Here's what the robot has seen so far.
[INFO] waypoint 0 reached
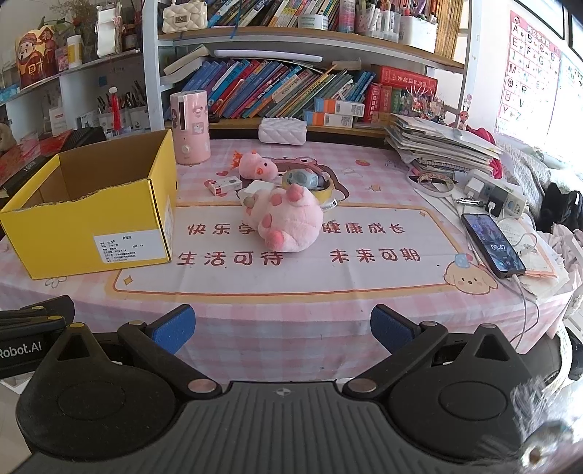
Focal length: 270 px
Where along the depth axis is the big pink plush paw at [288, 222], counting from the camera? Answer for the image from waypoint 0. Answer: Depth: 31 cm.
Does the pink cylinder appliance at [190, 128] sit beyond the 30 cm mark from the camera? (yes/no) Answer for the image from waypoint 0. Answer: yes
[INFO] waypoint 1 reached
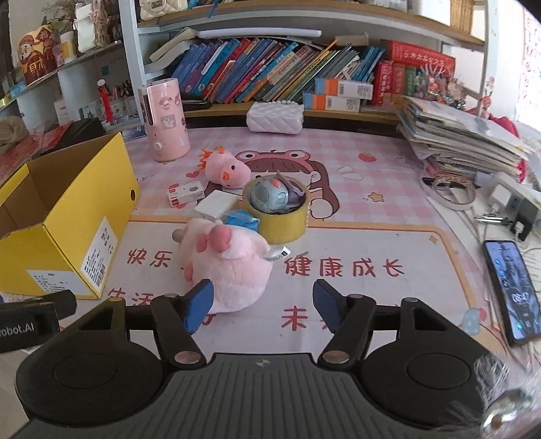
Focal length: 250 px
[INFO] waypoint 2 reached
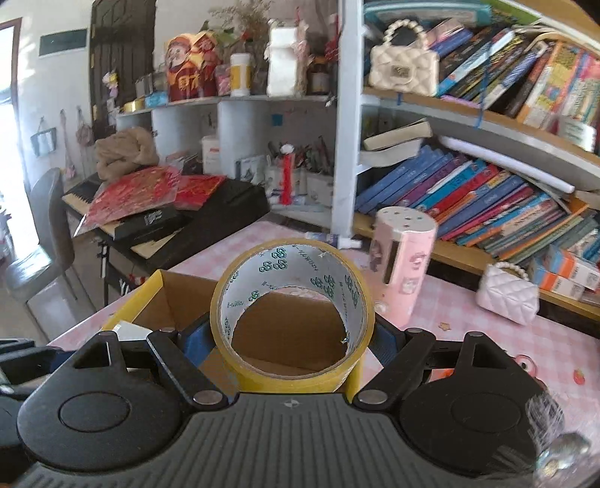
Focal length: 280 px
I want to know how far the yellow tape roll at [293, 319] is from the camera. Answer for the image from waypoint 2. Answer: Approximately 28 cm.
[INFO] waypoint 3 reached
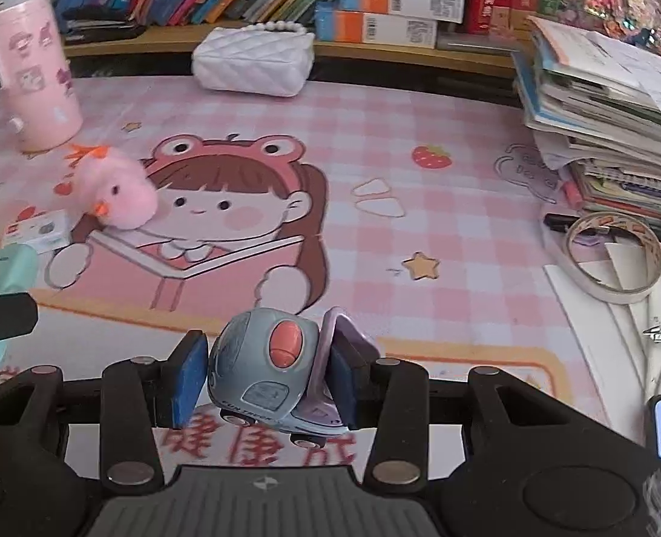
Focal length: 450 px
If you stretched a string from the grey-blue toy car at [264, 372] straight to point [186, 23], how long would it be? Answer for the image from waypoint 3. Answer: approx 59 cm
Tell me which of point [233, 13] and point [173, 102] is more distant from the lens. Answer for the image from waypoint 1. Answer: Looks like point [233, 13].
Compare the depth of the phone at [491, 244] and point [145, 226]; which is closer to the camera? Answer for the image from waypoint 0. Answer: The nearer one is point [145, 226].
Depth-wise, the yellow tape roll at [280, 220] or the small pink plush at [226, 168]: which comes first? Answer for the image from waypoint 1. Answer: Should be the yellow tape roll.
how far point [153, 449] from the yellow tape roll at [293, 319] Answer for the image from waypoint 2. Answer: approx 25 cm
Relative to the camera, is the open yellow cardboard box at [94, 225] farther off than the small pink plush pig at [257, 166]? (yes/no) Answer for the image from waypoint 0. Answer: no
